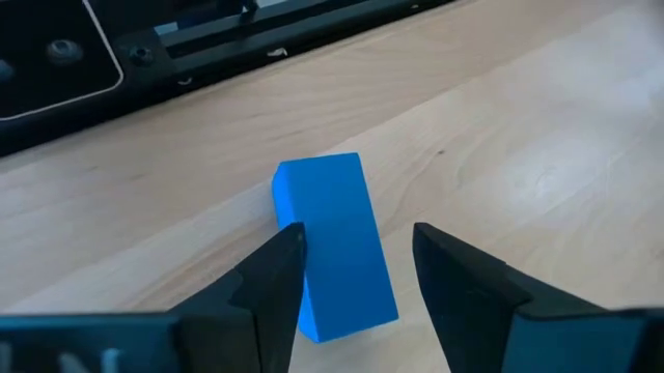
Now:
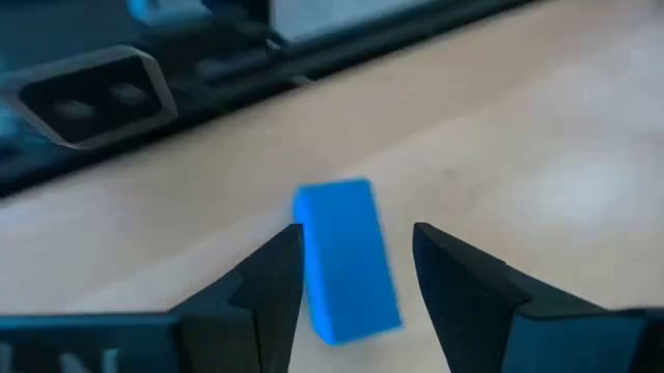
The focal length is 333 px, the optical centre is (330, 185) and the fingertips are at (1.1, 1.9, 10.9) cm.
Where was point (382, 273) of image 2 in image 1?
[375, 262]
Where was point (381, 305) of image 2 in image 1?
[375, 298]
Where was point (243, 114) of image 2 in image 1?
[215, 87]
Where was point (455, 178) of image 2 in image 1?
[447, 159]
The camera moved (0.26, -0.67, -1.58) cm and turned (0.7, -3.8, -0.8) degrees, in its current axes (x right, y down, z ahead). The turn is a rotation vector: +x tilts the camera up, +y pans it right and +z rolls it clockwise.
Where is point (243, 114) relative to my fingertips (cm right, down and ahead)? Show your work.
Match in image 1: (215, 87)
Lens distortion: small
With the camera's turn undone = (215, 87) rotated by (-0.7, 3.8, 0.8) degrees = (241, 92)
Shift in y = 92 − 114 = -22 px
Pixels from centre = 92 − 185 = -93 px
Depth = (focal length × move down − pixels from centre × move ahead) / shift = (333 × (-0.67) − (-93) × (-1.58)) / (-22) = (-223.11 − 146.94) / (-22) = -370.05 / (-22) = 16.8 cm
Right of the camera = (x − centre x) × depth / focal length = (243 − 330) × 16.8 / 333 = -4.4 cm
Down from the camera = (y − centre y) × depth / focal length = (114 − 185) × 16.8 / 333 = -3.6 cm
Offset = (right, down, depth) − fingertips = (-4.4, -3.6, 16.8) − (1.1, 1.9, 10.9) = (-5.5, -5.5, 5.9) cm
Between the fingers? no
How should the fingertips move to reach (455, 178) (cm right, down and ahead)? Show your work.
Match in image 1: (447, 159)
Lens distortion: small
With the camera's turn undone = (447, 159) rotated by (-0.7, 3.8, 0.8) degrees = (473, 164)
Shift in x = 473 − 455 = 18 px
Pixels from centre = 473 − 330 = 143 px
Depth = (focal length × move right − pixels from centre × move ahead) / shift = (333 × 0.26 − 143 × (-1.58)) / 18 = (86.58 − (-225.94)) / 18 = 312.52 / 18 = 17.4 cm
Right of the camera = (x − centre x) × depth / focal length = (455 − 330) × 17.4 / 333 = 6.5 cm
Down from the camera = (y − centre y) × depth / focal length = (178 − 185) × 17.4 / 333 = -0.4 cm
Offset = (right, down, depth) − fingertips = (6.5, -0.4, 17.4) − (1.1, 1.9, 10.9) = (5.4, -2.3, 6.5) cm
Between the fingers? no
